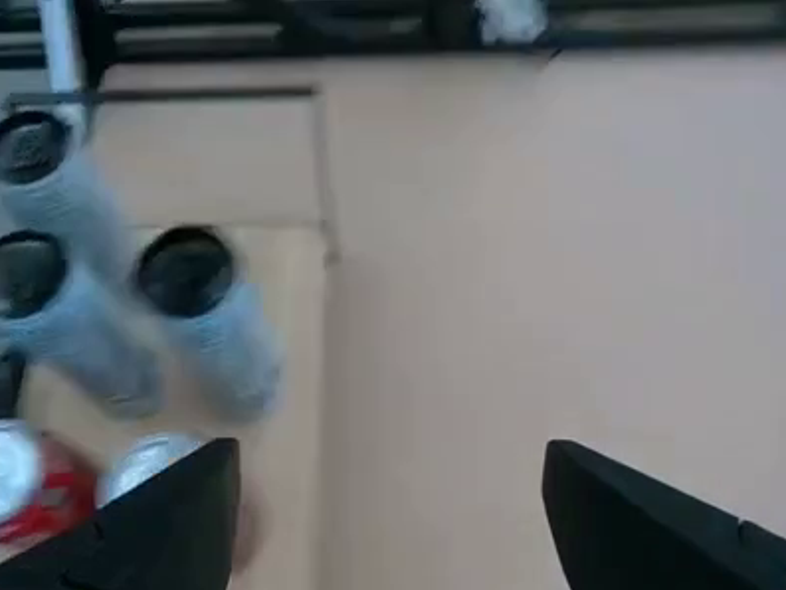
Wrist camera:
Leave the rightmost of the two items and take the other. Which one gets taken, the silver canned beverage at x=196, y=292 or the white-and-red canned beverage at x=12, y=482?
the white-and-red canned beverage
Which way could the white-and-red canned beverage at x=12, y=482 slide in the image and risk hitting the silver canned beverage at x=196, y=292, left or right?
right
